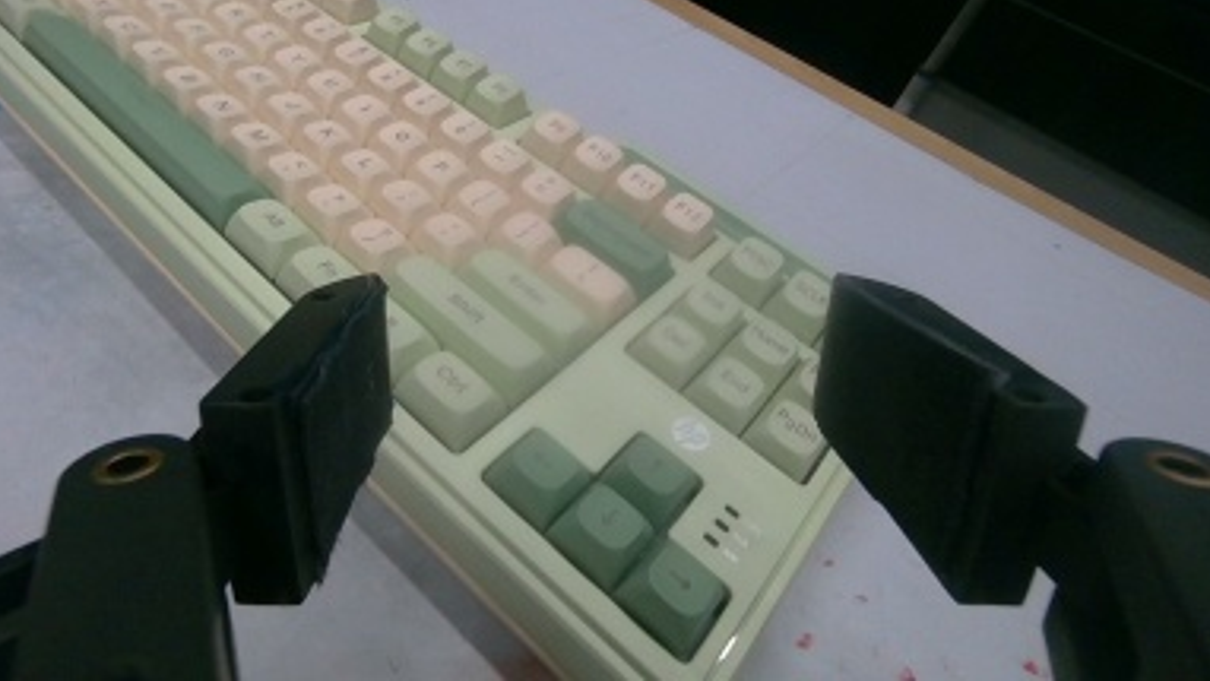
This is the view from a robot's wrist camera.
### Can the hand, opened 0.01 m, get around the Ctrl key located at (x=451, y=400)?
No.

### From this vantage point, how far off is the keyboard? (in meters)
About 0.217 m.

